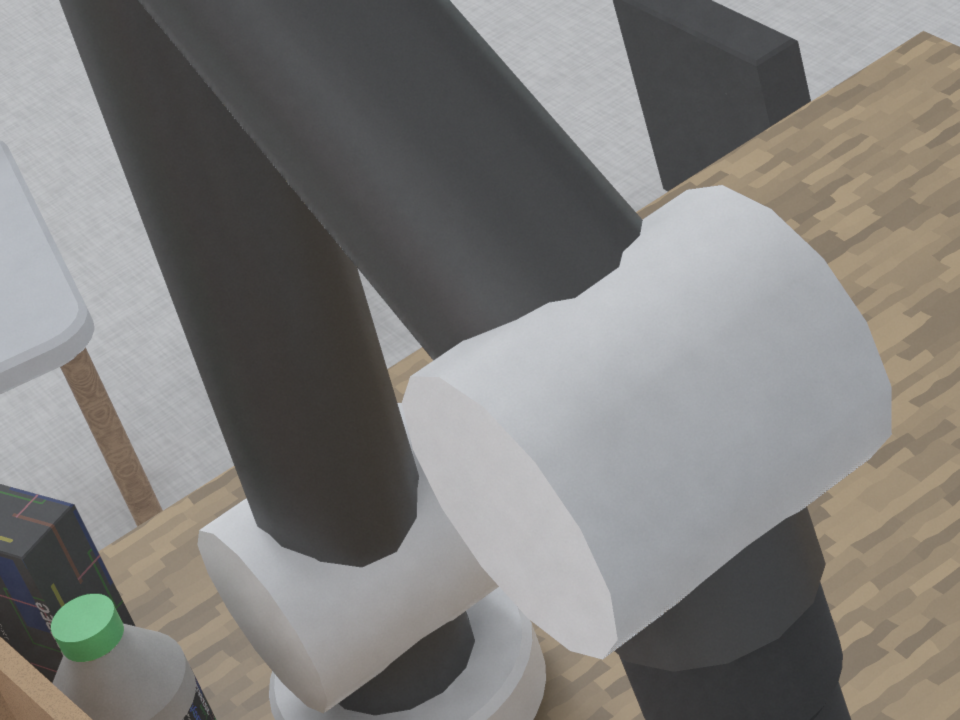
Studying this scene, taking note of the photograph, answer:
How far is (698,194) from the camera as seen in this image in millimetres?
731

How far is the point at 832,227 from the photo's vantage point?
54.62 inches

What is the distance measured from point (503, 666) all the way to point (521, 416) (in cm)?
47.7

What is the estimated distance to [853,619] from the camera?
44.91 inches

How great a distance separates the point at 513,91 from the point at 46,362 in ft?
4.562

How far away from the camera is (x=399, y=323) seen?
2.749 metres

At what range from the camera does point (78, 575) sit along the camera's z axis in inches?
43.94

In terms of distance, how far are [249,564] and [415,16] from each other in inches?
14.97

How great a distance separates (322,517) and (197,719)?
129 mm

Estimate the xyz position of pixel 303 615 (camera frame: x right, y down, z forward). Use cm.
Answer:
(-7.8, 11.3, 105.2)

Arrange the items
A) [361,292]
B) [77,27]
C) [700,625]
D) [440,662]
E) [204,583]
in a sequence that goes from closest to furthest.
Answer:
[700,625] < [77,27] < [361,292] < [440,662] < [204,583]

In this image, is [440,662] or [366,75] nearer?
[366,75]

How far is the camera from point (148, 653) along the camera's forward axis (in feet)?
3.547

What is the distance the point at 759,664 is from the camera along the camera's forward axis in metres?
0.743

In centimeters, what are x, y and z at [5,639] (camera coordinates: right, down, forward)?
(-23.1, 13.6, 115.3)

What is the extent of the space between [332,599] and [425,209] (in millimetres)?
375

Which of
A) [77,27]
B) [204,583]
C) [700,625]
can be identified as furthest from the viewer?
[204,583]

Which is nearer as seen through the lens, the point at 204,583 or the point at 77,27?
the point at 77,27

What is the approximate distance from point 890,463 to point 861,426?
51.8cm

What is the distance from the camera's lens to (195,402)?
2736 mm

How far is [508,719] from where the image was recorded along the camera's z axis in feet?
3.682

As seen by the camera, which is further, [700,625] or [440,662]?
[440,662]

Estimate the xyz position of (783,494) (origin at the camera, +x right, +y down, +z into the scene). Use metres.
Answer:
(0.090, 0.040, 0.703)
